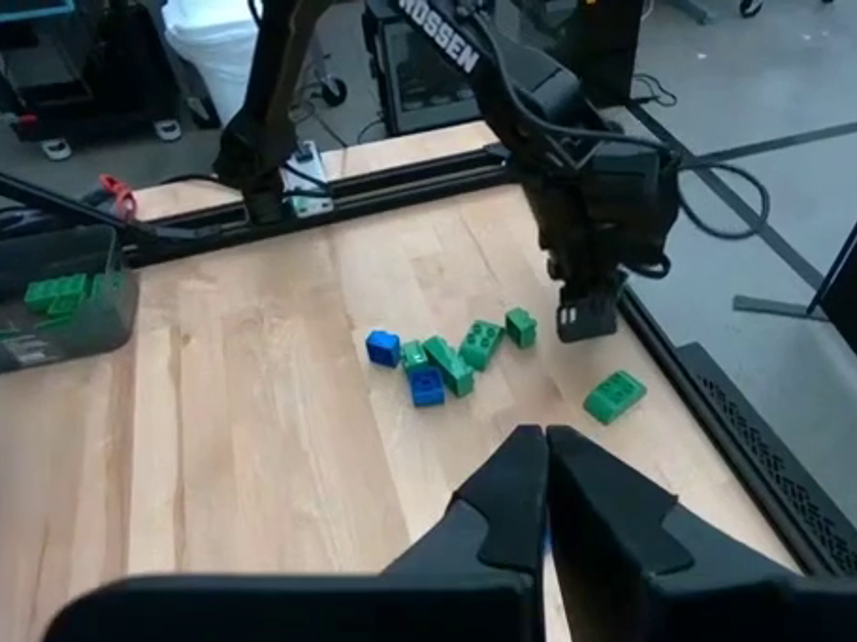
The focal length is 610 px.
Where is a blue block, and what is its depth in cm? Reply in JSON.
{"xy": [383, 341], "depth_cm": 64.8}
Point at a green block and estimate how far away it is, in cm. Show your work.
Position in the image: (616, 394)
Endpoints: (592, 413), (636, 378)
Size in the image = √((636 - 592)² + (413 - 378)²) = 56 px
Physical size ≈ 5.9 cm
Distance = focal length × physical size / size in the image = 610 × 5.9 / 56 = 64.3 cm
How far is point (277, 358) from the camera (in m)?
0.675
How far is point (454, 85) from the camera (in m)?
2.566
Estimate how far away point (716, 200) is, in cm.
233.3
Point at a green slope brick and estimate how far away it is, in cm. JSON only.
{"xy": [520, 322], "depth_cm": 66.5}
